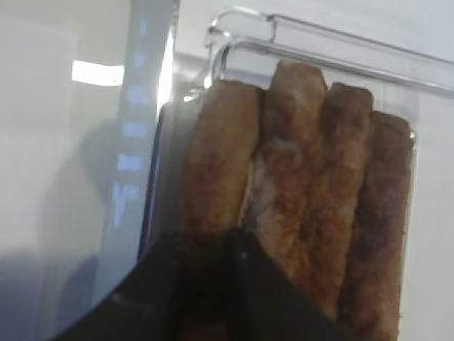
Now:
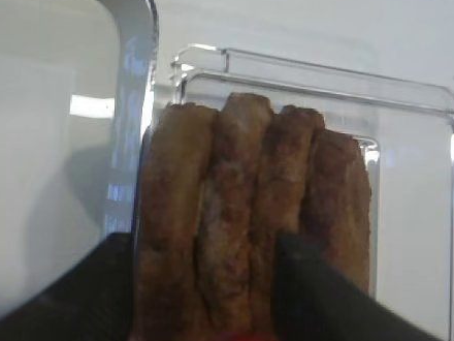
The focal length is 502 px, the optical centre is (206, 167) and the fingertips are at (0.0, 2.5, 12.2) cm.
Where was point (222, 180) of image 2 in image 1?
[276, 162]
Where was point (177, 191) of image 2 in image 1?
[228, 177]
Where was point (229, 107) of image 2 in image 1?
[281, 77]
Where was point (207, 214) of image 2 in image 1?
[257, 202]
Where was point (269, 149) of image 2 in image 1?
[325, 129]
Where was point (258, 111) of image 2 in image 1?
[315, 83]
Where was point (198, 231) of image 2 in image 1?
[243, 222]
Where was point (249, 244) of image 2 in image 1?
[299, 240]
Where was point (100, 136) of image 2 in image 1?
[107, 111]
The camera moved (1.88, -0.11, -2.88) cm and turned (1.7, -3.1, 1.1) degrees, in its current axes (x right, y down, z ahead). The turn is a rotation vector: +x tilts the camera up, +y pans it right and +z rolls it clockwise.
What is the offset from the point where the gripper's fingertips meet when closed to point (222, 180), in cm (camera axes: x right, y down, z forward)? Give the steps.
Match in image 1: (276, 162)
Lens distortion: small
Corrected for the turn = (276, 162) rotated by (-1.7, 3.1, -1.1) degrees = (304, 175)
Parallax in x = 304 − 222 = 82 px
Pixels from centre = 304 − 206 = 98 px
Depth = (focal length × move right − pixels from centre × move ahead) ÷ parallax = (502 × 1.88 − 98 × (-2.88)) ÷ 82 = (943.76 − (-282.24)) ÷ 82 = 1226 ÷ 82 = 15.0 cm
Right of the camera = (x − centre x) × depth ÷ focal length = (222 − 206) × 15.0 ÷ 502 = 0.5 cm
Down from the camera = (y − centre y) × depth ÷ focal length = (180 − 167) × 15.0 ÷ 502 = 0.4 cm
Offset = (right, down, depth) − fingertips = (0.5, 0.4, 15.0) − (0.0, 2.5, 12.2) = (0.5, -2.1, 2.8) cm
Would closing now pinch that exact spot? no
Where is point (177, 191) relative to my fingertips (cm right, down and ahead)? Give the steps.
Match in image 1: (228, 177)
Lens distortion: small
Corrected for the turn = (228, 177) rotated by (-1.7, 3.1, -1.1) degrees = (256, 191)
Parallax in x = 256 − 177 = 79 px
Pixels from centre = 256 − 206 = 50 px
Depth = (focal length × move right − pixels from centre × move ahead) ÷ parallax = (502 × 1.88 − 50 × (-2.88)) ÷ 79 = (943.76 − (-144)) ÷ 79 = 1087.76 ÷ 79 = 13.8 cm
Right of the camera = (x − centre x) × depth ÷ focal length = (177 − 206) × 13.8 ÷ 502 = -0.8 cm
Down from the camera = (y − centre y) × depth ÷ focal length = (191 − 167) × 13.8 ÷ 502 = 0.7 cm
Offset = (right, down, depth) − fingertips = (-0.8, 0.7, 13.8) − (0.0, 2.5, 12.2) = (-0.8, -1.8, 1.6) cm
Would closing now pinch that exact spot? no
